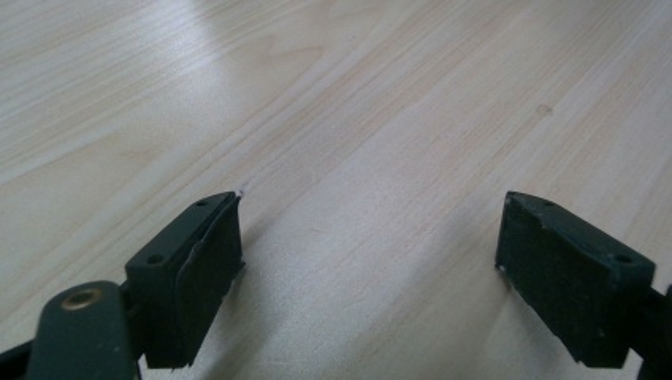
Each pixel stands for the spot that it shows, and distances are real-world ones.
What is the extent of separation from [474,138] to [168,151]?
0.367 feet

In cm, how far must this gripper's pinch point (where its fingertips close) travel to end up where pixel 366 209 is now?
0.0

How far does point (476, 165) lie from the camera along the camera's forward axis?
0.121m

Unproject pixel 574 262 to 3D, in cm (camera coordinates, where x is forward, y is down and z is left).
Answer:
(6.5, 1.4, -4.6)

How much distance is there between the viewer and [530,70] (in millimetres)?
144

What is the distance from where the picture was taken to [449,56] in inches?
5.83

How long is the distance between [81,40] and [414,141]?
0.153 meters

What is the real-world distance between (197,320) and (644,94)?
0.180 m

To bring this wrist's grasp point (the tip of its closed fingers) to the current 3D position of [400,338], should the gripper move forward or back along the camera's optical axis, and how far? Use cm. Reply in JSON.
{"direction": "back", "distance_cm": 1.9}

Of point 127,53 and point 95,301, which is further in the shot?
point 127,53

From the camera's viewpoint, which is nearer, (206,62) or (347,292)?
(347,292)

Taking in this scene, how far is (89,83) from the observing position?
140 mm

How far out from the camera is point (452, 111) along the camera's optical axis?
0.133 m

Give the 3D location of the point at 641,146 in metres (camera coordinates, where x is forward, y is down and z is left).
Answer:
(0.125, -0.016, -0.112)

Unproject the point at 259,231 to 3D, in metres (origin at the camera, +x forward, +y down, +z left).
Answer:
(0.109, 0.013, 0.024)

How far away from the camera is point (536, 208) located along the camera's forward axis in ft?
0.256

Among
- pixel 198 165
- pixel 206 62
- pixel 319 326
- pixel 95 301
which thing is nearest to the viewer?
pixel 95 301

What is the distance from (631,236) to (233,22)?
17.6 cm

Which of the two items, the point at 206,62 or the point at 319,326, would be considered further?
the point at 206,62

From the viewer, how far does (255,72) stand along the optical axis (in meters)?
0.143

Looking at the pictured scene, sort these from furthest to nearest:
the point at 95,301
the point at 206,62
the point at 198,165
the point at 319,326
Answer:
the point at 206,62 → the point at 198,165 → the point at 319,326 → the point at 95,301

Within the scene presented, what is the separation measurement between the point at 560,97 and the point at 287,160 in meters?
0.111

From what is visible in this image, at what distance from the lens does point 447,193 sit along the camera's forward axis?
0.115 metres

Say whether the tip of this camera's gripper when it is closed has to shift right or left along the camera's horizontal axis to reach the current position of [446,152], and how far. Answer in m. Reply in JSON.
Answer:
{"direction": "right", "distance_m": 0.030}

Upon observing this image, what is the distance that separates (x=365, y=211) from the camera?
0.368 ft

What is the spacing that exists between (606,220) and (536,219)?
56 mm

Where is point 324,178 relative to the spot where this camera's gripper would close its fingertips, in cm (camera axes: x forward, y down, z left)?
(0.6, -1.1, 1.4)
